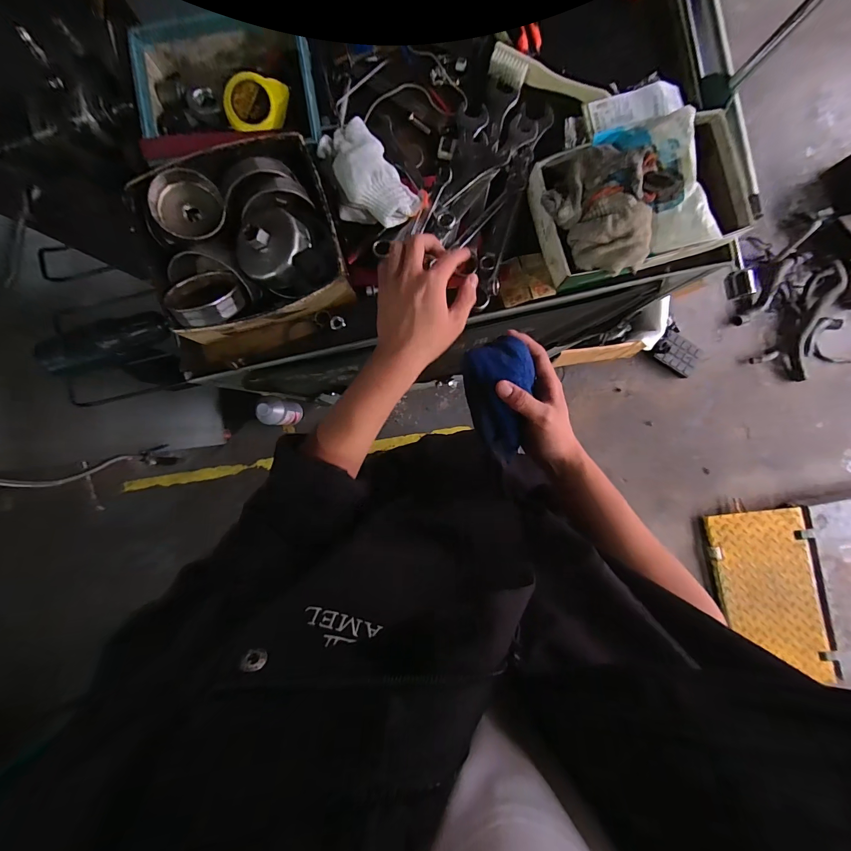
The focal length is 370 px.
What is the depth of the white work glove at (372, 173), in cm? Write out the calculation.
Opposite edges: (324, 135), (391, 228)
True size ≈ 13.3 cm
Apparent size = √((391 - 324)² + (228 - 135)²) = 115 px
Distance from the camera = focal length · true size / apparent size = 370 · 13.3 / 115 = 42.8 cm
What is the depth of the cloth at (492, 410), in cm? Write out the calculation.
Opposite edges: (490, 342), (510, 460)
True size ≈ 13.0 cm
Apparent size = √((510 - 490)² + (460 - 342)²) = 120 px
Distance from the camera = focal length · true size / apparent size = 370 · 13.0 / 120 = 40.1 cm
